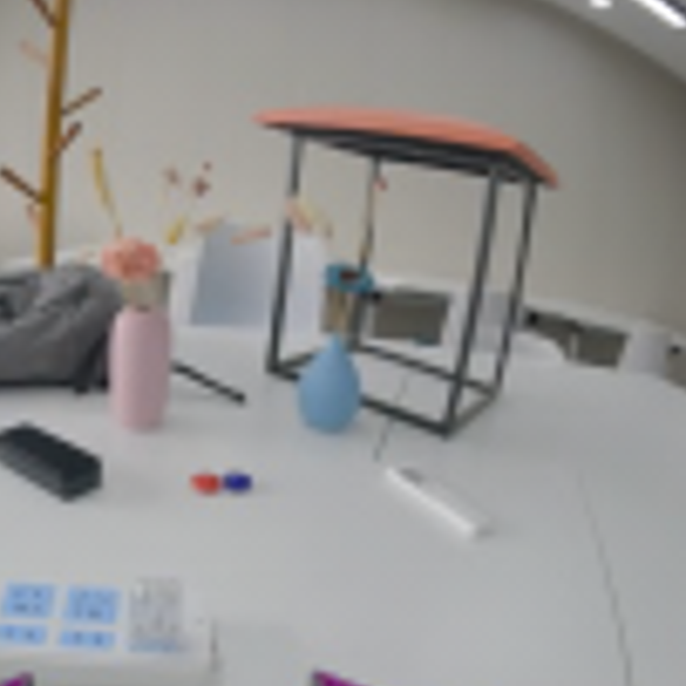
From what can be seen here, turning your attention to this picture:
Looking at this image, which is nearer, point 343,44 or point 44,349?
point 44,349

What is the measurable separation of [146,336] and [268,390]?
1.012 ft

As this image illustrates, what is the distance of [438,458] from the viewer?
2.658ft

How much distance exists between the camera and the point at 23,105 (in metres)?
2.46

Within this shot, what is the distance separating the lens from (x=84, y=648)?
0.30 metres

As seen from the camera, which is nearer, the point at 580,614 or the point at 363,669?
the point at 363,669

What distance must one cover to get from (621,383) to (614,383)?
0.07 metres

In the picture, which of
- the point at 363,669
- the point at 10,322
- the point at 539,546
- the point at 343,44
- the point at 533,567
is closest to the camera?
the point at 363,669

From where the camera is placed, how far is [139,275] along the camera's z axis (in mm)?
652

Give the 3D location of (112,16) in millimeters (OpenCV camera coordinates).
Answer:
(-986, -1689, 2483)

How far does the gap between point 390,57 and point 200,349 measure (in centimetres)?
243.7

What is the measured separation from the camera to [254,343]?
1249mm

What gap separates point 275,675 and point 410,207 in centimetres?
298.4

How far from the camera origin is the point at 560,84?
3.22 metres

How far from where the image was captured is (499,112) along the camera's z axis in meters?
3.16

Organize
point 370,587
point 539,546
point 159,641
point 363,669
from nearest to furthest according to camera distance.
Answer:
point 159,641 → point 363,669 → point 370,587 → point 539,546

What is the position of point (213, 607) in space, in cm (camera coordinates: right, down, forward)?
(-9.3, 20.1, 41.5)

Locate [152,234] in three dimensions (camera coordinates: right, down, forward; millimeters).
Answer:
(-903, -559, 2805)

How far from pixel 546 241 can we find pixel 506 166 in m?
2.82

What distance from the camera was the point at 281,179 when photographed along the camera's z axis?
292.5 centimetres

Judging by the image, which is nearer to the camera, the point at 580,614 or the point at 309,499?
the point at 580,614

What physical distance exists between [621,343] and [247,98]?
9.168 feet

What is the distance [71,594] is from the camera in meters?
0.35
